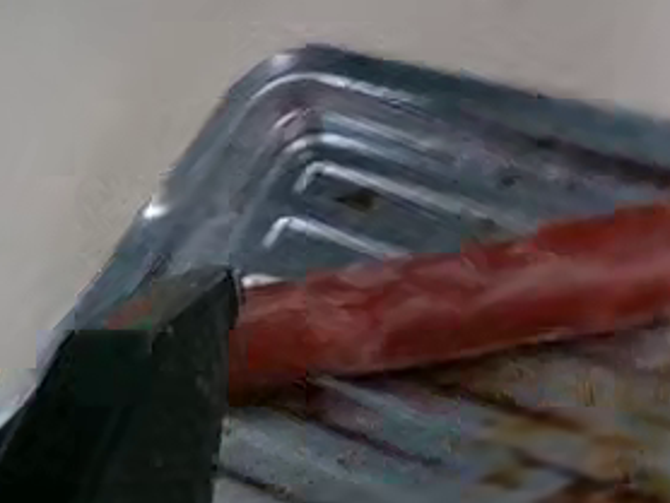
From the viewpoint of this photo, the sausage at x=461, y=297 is 6 in away.
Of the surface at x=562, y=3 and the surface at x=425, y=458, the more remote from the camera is the surface at x=562, y=3.
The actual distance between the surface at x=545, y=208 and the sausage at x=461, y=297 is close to 1 in.
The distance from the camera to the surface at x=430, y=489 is 6 in.
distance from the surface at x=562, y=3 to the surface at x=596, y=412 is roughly 3 in
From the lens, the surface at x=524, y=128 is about 7 in away.
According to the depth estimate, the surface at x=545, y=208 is 6 in from the camera.
